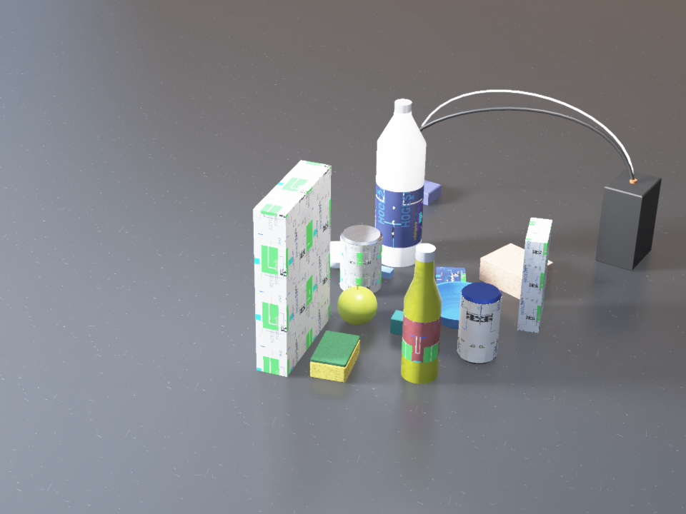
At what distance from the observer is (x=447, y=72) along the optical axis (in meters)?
3.299

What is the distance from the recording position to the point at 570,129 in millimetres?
2986

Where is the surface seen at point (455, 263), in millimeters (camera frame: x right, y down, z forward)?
(210, 13, 2419)

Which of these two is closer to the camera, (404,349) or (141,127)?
(404,349)

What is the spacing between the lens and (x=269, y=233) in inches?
77.38

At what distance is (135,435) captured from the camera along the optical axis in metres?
1.940

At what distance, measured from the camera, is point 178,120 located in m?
3.001

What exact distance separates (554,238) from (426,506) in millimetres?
855

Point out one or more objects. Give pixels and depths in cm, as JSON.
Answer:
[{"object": "box", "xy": [506, 269], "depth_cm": 230.8}]

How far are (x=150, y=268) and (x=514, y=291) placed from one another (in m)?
0.667

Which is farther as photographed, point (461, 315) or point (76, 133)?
point (76, 133)

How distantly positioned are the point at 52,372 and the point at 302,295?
42.2 cm

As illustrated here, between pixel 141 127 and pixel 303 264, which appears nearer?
pixel 303 264

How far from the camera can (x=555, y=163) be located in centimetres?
282.1

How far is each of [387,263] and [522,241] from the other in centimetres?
28.2

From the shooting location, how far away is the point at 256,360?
2088 mm

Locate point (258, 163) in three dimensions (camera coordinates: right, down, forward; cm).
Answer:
(-18.3, -20.3, 280.0)

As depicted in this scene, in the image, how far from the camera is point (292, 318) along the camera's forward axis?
2.056 metres
